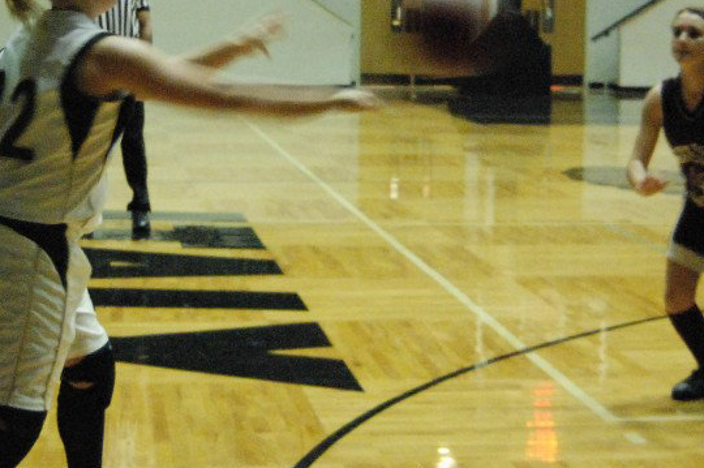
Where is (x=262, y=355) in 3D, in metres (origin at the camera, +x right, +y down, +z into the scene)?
(-0.38, 0.52, 6.50)

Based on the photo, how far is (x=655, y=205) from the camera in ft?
38.3

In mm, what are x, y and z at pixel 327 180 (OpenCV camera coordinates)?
(-210, -467, 13209)

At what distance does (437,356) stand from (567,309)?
4.31ft

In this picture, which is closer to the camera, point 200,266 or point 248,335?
point 248,335

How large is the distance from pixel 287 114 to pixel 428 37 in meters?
2.00

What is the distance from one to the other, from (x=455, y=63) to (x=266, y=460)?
1.45 m

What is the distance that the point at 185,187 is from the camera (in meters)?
12.6

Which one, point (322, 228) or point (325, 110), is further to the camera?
point (322, 228)

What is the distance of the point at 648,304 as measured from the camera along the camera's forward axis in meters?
7.76

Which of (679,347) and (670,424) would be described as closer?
(670,424)

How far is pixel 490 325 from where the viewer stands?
7.19m

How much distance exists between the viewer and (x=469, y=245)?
377 inches

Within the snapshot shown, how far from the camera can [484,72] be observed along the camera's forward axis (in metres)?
5.07

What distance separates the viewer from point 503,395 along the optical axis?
5.86 metres

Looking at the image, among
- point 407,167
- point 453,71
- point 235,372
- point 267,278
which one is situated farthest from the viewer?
point 407,167

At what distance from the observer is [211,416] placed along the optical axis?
548 cm

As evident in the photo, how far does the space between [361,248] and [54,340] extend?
587 centimetres

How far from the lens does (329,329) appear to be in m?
7.07

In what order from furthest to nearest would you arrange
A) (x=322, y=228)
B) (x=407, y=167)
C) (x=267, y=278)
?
(x=407, y=167)
(x=322, y=228)
(x=267, y=278)

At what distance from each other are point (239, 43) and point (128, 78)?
347 millimetres

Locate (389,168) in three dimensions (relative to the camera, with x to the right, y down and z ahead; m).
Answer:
(0.35, -0.61, 14.03)

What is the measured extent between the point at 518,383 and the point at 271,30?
286 centimetres
